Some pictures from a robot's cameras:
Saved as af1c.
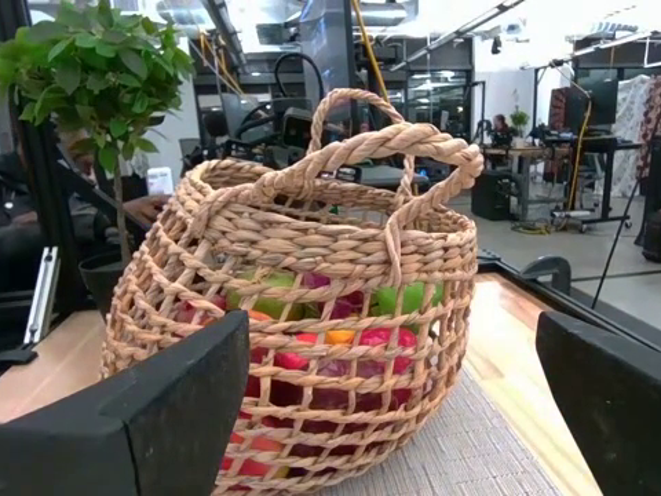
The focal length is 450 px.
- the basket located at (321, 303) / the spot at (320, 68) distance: 1.10 meters
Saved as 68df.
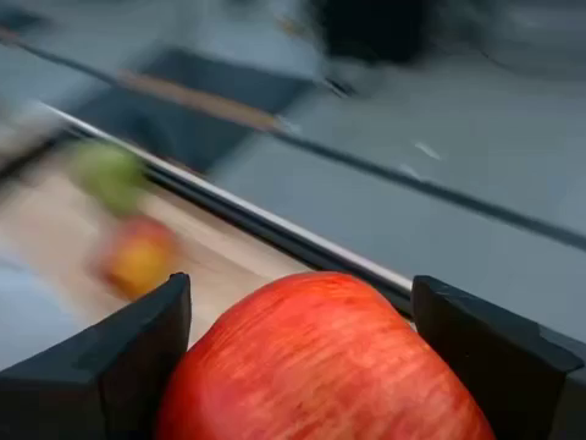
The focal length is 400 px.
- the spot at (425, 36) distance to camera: 2.11 meters
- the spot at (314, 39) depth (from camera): 2.75 meters
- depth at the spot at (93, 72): 2.84 meters
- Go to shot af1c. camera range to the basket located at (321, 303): 0.28 meters
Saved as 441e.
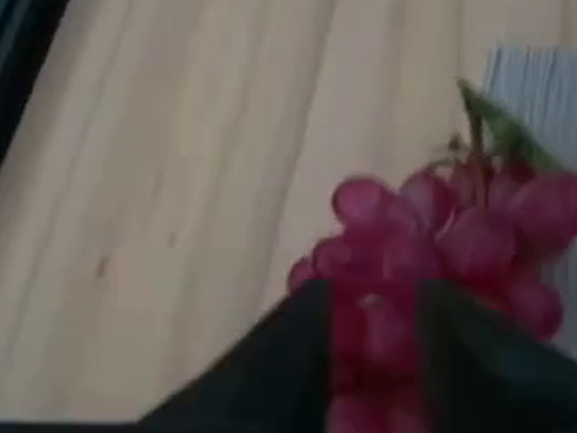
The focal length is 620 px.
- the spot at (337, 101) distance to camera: 0.24 meters
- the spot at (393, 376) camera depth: 0.15 meters
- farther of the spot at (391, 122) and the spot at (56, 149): the spot at (56, 149)
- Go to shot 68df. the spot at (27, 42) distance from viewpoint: 3.39 meters
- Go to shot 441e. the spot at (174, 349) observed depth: 0.22 meters
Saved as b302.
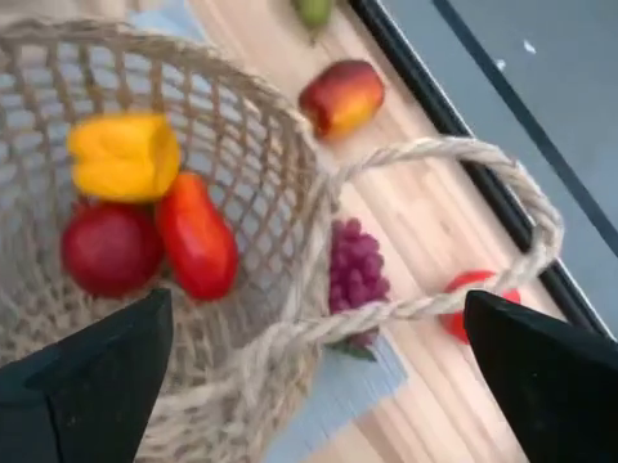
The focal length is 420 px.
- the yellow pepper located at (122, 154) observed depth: 0.29 meters
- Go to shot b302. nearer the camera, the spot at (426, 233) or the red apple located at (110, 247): the red apple located at (110, 247)
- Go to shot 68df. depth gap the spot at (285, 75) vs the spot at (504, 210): 0.93 meters
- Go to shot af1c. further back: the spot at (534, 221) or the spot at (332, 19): the spot at (534, 221)
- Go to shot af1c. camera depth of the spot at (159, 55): 0.56 meters
